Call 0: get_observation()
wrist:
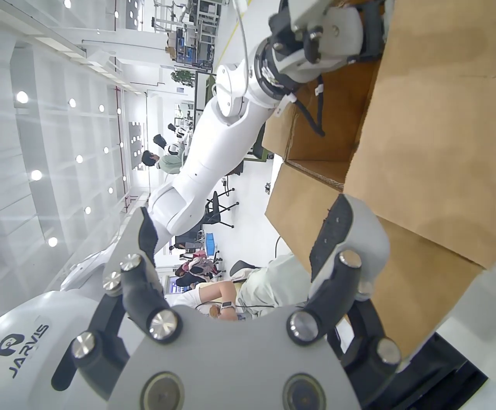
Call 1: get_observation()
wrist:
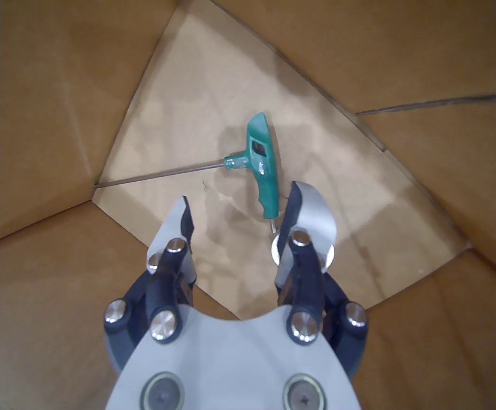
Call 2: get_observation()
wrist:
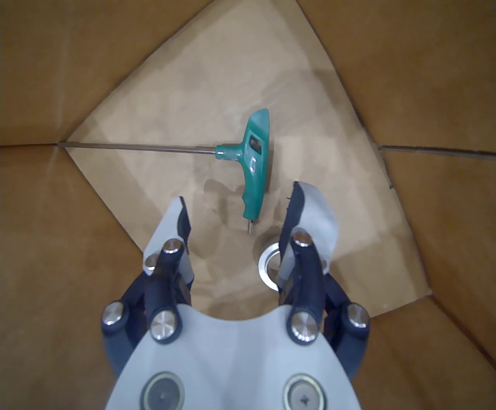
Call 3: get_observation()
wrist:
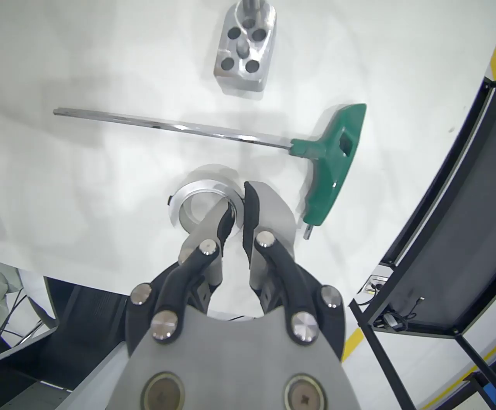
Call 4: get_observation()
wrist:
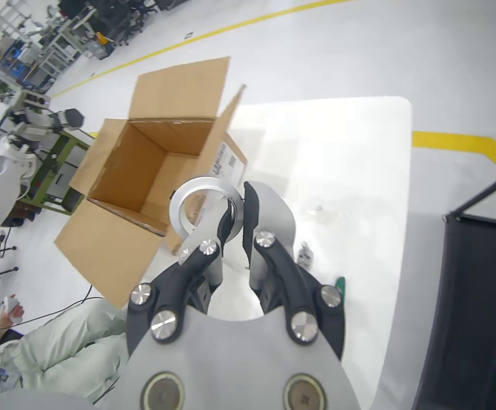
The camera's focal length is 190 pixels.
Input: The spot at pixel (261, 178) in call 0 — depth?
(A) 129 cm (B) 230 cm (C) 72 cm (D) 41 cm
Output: B
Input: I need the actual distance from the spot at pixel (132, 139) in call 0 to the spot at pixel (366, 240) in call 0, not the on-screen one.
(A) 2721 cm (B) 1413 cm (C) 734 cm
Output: C
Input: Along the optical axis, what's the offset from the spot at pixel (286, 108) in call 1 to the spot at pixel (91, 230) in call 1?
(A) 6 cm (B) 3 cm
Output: A
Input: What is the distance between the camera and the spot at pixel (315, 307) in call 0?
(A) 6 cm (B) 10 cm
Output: A
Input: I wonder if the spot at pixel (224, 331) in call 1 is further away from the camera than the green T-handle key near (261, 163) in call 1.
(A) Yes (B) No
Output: B
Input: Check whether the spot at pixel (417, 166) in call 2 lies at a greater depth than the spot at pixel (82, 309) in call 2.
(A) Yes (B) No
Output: B
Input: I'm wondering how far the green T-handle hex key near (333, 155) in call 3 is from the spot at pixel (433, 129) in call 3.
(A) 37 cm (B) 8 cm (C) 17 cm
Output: B
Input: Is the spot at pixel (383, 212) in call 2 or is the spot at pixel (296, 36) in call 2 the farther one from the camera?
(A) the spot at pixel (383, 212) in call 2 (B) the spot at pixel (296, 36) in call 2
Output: A
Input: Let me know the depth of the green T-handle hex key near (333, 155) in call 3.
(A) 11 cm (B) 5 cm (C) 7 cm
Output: A
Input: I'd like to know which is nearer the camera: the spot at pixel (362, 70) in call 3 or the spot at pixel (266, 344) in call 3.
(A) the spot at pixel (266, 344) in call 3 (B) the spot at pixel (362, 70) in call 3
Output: A
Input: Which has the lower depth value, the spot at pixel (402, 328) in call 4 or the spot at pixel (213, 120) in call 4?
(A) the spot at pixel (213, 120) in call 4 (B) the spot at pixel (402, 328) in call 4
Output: A
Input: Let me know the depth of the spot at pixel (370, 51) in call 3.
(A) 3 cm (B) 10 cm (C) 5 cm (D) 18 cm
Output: B
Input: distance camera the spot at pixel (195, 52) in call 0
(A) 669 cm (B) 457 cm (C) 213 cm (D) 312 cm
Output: B
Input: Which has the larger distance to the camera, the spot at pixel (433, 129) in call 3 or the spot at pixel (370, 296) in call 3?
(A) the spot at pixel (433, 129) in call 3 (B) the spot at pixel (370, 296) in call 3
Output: B
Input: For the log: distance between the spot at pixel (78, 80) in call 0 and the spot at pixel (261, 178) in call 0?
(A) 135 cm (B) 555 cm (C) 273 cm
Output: B
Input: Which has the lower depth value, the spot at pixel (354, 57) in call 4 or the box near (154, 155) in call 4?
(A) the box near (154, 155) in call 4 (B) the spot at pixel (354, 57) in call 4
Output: A
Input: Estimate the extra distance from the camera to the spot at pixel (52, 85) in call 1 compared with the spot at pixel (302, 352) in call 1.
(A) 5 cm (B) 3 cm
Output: A
